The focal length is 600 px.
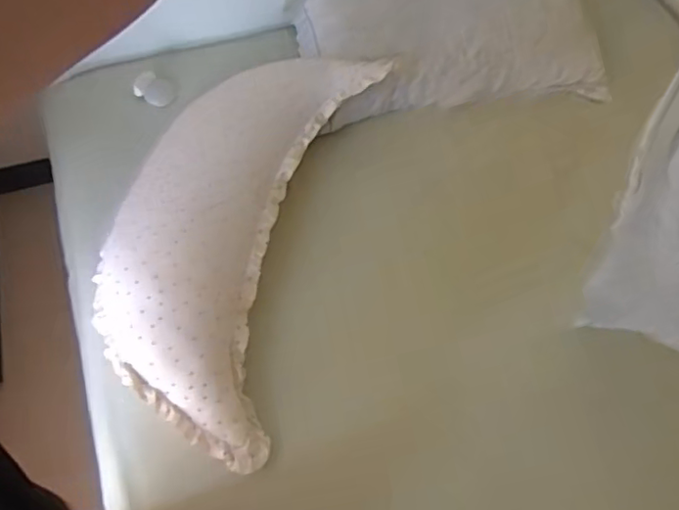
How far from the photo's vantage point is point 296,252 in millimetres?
1076

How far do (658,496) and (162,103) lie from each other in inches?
45.27

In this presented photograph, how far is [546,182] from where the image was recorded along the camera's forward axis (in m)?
1.279

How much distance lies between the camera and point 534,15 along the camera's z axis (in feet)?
4.306

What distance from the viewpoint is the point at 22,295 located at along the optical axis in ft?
5.721

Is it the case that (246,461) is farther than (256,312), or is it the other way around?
(256,312)

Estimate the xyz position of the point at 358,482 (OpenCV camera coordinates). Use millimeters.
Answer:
(27, 327, 865)

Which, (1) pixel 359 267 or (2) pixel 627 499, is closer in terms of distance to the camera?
(2) pixel 627 499

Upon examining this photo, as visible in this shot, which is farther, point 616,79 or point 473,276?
point 616,79

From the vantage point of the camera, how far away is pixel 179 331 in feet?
2.900

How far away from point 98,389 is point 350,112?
739 mm

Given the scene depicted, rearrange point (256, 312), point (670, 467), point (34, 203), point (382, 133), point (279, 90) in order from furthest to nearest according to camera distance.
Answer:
point (34, 203) → point (382, 133) → point (279, 90) → point (256, 312) → point (670, 467)

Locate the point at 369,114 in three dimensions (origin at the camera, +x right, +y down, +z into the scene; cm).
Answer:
(6.3, -29.7, 125.7)

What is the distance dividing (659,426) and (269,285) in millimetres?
609

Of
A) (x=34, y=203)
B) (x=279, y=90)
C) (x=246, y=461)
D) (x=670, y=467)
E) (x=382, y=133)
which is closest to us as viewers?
(x=670, y=467)

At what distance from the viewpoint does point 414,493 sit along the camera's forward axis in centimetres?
84.8

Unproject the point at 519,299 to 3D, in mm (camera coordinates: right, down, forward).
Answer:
(344, 84, 1147)

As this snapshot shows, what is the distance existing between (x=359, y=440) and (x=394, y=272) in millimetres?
412

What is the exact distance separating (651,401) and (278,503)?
0.534 m

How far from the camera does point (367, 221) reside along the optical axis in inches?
47.68

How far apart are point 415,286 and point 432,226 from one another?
0.481 feet

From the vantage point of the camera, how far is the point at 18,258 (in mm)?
1723

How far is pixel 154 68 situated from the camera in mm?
1369
